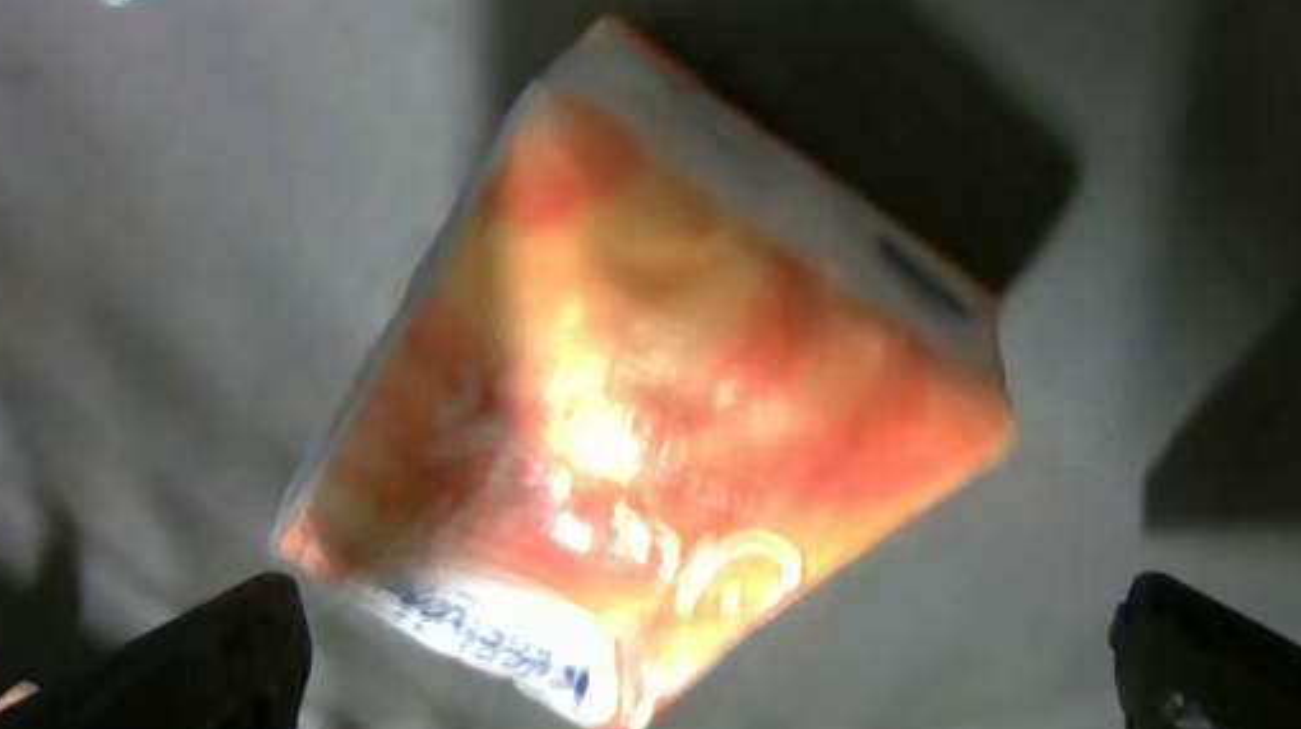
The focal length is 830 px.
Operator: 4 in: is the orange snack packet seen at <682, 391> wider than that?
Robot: nope
